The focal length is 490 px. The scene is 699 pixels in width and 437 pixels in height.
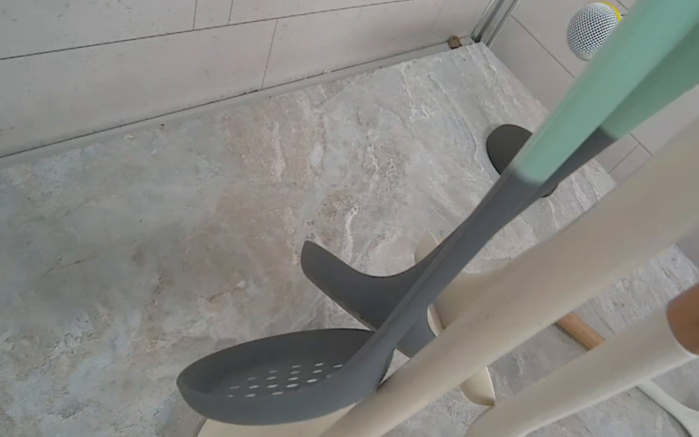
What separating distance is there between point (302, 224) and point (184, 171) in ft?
0.367

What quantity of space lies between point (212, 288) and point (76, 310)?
90mm

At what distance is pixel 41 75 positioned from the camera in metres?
0.406

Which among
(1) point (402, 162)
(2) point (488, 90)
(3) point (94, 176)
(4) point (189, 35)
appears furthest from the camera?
(2) point (488, 90)

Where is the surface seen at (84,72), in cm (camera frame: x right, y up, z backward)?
(-21.4, 11.3, -42.7)

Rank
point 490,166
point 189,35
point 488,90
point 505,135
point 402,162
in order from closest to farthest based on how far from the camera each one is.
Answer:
point 189,35 → point 402,162 → point 490,166 → point 505,135 → point 488,90

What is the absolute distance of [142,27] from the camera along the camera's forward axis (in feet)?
1.414

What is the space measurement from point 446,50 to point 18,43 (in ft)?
1.863

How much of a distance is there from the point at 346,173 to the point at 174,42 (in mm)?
196

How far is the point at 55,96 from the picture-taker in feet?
1.397

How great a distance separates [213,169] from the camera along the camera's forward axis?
18.44 inches

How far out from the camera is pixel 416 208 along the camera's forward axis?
1.753 ft

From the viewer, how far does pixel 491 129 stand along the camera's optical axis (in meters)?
0.671

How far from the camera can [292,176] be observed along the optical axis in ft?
1.631

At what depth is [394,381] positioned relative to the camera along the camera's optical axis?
0.759 ft

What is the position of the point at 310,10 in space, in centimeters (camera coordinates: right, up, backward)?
(-4.0, 21.1, -53.8)

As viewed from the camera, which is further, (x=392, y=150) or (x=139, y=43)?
(x=392, y=150)

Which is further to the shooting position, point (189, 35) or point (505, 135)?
point (505, 135)

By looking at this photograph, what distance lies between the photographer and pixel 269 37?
531mm

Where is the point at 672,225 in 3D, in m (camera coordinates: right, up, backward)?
(0.085, -0.002, -0.122)

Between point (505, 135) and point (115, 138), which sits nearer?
point (115, 138)

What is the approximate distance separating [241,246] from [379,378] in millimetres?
241

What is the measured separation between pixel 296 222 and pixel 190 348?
14.1cm
